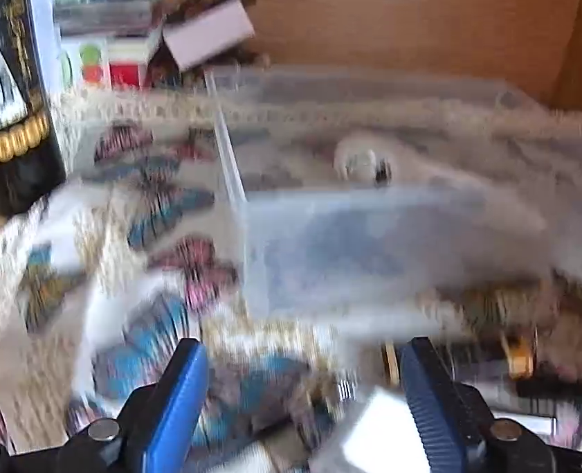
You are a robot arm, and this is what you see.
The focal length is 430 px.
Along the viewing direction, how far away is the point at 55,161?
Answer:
273 millimetres
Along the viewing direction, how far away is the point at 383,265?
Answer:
199 millimetres
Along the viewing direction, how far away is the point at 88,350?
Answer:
175 millimetres
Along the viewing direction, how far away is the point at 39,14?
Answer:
224 millimetres
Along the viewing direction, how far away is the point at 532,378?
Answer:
180 millimetres
